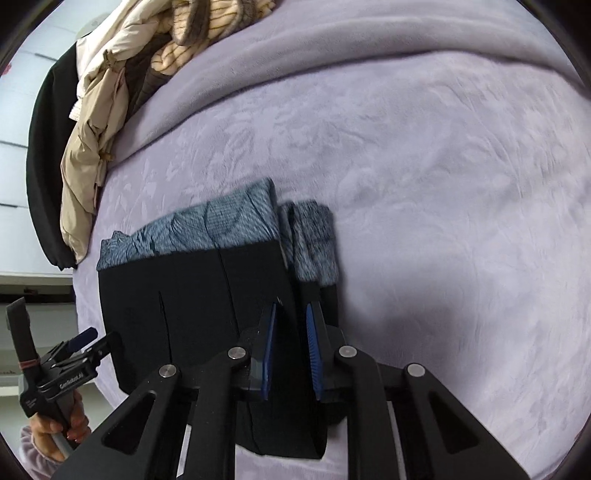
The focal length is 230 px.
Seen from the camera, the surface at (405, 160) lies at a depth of 5.6 inches.
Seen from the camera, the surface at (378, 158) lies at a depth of 5.9 inches.
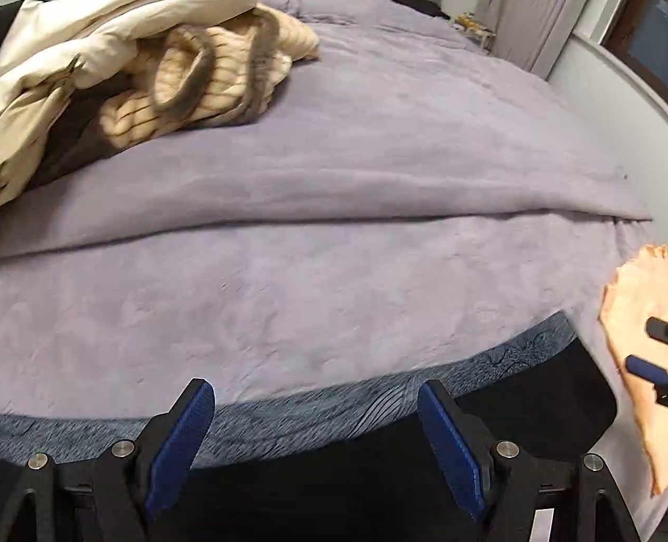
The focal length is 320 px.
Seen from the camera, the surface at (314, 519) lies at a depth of 6.2 inches.
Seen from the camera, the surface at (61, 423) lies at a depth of 6.0 inches.
